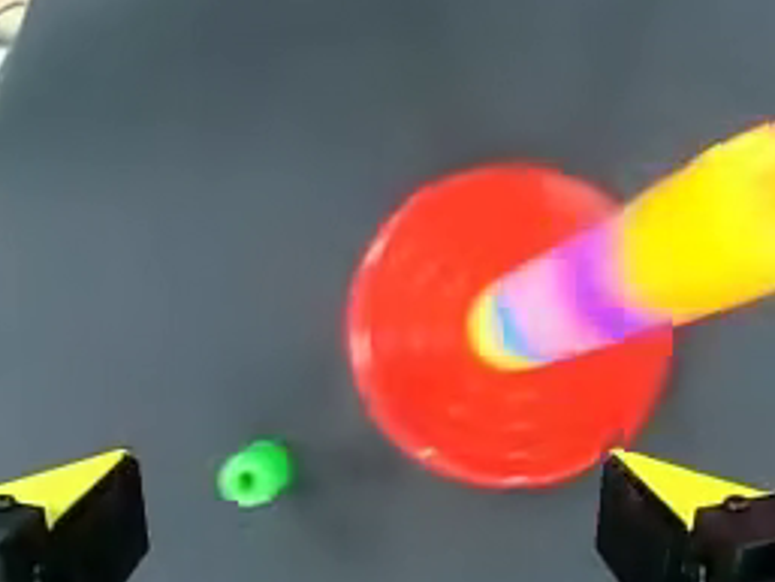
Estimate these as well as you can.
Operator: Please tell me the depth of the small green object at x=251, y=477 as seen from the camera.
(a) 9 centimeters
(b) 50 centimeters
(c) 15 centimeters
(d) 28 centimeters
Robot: d
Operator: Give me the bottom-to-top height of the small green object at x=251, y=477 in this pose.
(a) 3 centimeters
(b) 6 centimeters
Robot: b
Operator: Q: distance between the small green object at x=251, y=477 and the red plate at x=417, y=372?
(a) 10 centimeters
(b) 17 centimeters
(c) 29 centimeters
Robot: a
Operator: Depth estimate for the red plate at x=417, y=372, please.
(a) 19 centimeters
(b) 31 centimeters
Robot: b
